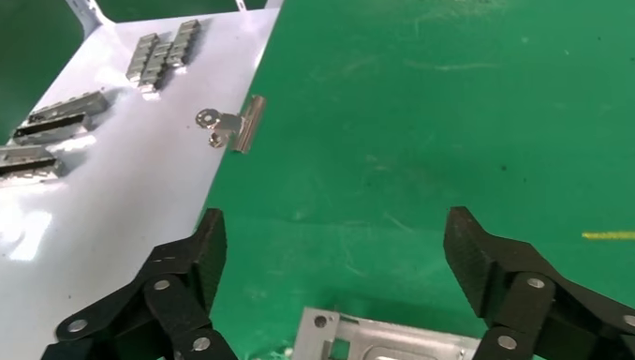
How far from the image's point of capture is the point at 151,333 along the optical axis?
0.104 metres

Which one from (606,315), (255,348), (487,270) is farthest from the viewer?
(255,348)

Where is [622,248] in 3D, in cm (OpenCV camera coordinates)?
(21.1, 4.8, 28.4)

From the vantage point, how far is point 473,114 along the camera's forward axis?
1.240 feet

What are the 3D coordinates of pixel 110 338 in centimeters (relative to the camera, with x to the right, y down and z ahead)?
(-5.0, 3.9, 9.6)

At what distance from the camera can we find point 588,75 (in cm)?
38.3

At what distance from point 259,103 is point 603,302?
1.233ft

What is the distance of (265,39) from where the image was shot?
712 millimetres

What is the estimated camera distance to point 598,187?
12.41 inches

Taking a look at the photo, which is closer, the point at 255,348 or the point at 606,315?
the point at 606,315

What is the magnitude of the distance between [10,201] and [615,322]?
72.0 cm

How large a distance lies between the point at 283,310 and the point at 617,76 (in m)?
0.361

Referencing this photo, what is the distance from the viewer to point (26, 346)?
0.436 metres

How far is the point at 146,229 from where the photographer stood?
0.506 meters

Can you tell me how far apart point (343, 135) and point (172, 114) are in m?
0.358

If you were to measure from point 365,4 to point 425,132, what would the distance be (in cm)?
22.4

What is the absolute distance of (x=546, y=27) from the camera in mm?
431

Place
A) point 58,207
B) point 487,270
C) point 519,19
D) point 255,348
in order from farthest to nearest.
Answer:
1. point 58,207
2. point 519,19
3. point 255,348
4. point 487,270

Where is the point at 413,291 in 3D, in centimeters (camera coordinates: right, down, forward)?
(6.8, 7.9, 28.9)

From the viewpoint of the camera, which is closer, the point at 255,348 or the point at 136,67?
the point at 255,348

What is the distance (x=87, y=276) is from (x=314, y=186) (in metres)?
0.320

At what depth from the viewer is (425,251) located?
305mm

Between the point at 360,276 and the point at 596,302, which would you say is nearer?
the point at 596,302
